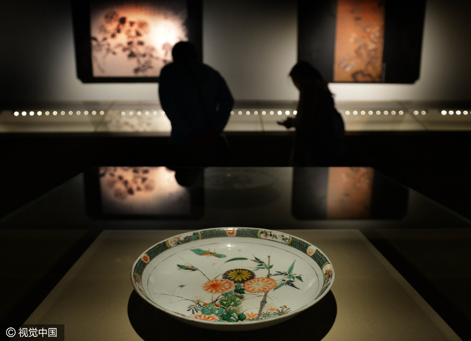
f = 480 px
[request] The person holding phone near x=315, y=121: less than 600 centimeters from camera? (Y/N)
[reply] Y
